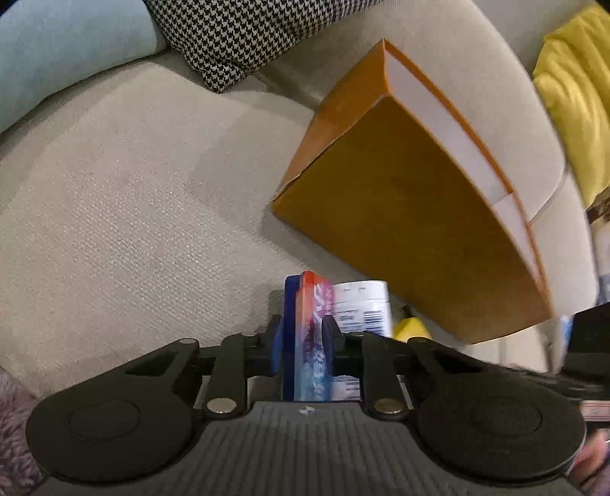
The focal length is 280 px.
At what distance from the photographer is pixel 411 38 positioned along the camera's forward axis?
0.905 ft

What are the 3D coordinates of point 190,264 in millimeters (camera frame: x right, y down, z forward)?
(-61, 6, 137)

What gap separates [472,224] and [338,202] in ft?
0.284

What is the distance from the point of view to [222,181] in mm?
175

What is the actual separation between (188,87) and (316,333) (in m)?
0.214

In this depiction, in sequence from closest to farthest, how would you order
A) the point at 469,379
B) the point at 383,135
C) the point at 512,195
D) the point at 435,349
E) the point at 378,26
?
1. the point at 469,379
2. the point at 435,349
3. the point at 383,135
4. the point at 378,26
5. the point at 512,195

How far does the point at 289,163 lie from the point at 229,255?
0.343ft

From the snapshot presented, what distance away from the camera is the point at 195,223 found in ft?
0.489

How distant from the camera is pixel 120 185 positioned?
0.413 ft

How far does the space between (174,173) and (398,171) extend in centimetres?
13.2

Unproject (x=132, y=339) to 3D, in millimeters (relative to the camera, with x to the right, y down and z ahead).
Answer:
(-78, 38, 103)

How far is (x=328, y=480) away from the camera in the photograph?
0.127ft

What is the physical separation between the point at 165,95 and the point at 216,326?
17.6 cm

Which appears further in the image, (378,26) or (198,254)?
(378,26)

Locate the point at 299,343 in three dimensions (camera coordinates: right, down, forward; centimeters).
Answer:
(-0.4, 4.1, 12.3)

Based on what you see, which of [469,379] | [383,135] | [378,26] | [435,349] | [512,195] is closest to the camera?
[469,379]

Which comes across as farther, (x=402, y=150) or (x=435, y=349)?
(x=402, y=150)

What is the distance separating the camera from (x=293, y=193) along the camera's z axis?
17.4 centimetres

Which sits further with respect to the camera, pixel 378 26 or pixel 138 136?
pixel 378 26

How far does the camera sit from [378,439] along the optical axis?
47mm

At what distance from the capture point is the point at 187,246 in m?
0.140

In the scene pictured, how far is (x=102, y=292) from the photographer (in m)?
0.101

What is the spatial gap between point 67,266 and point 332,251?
0.173 m
